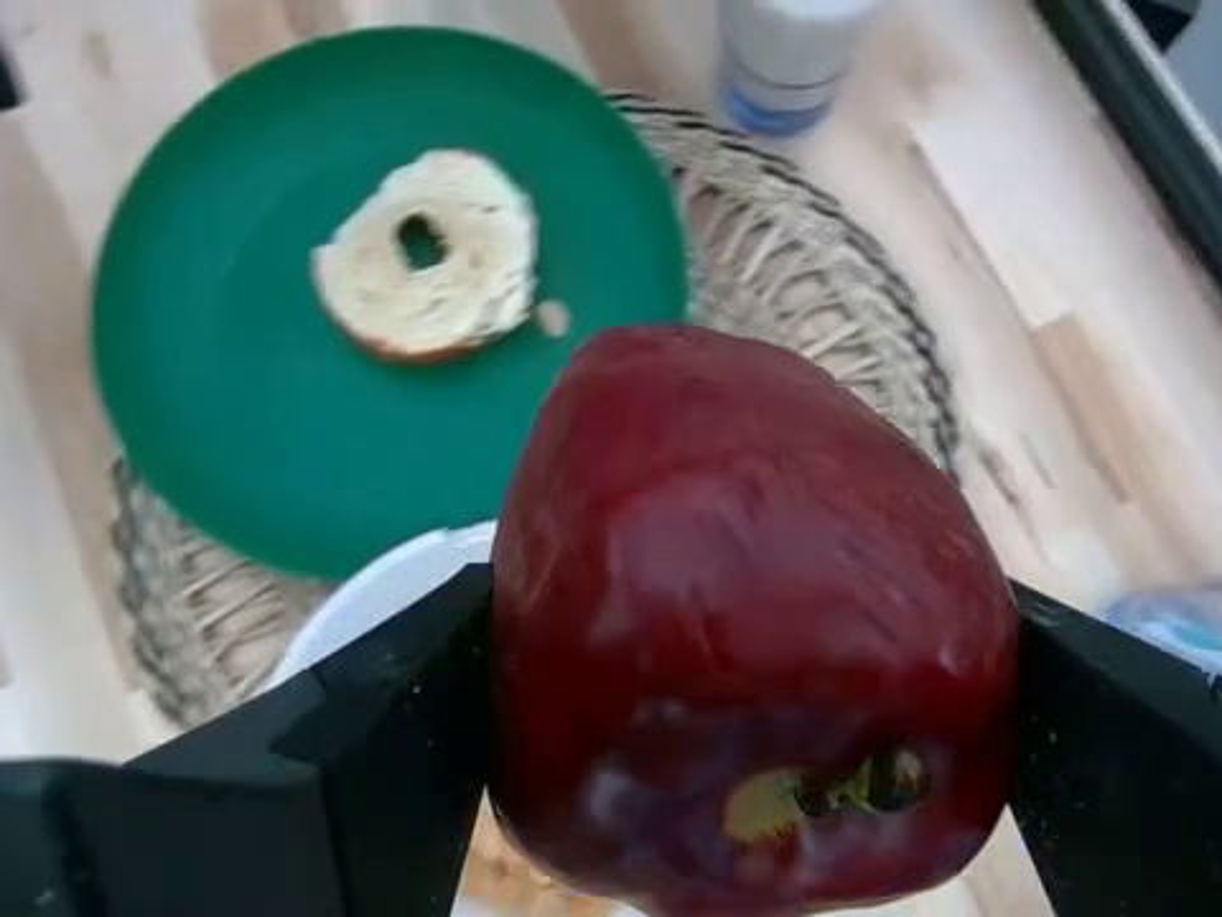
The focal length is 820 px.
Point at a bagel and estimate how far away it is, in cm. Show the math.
Location: (423, 314)
Edge pixels: (365, 345), (516, 183)
Size in the image = √((516 − 365)² + (345 − 183)²) = 221 px
Physical size ≈ 9.9 cm
Depth = focal length × physical size / size in the image = 820 × 9.9 / 221 = 36.7 cm
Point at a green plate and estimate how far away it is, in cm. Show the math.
Location: (322, 449)
Edge pixels: (168, 499), (568, 71)
Size in the image = √((568 − 168)² + (499 − 71)²) = 586 px
Physical size ≈ 25.4 cm
Depth = focal length × physical size / size in the image = 820 × 25.4 / 586 = 35.5 cm
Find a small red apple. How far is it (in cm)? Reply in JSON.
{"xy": [757, 625], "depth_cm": 7.2}
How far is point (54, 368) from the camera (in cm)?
38.5
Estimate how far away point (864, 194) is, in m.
0.412
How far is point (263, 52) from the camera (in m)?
0.426
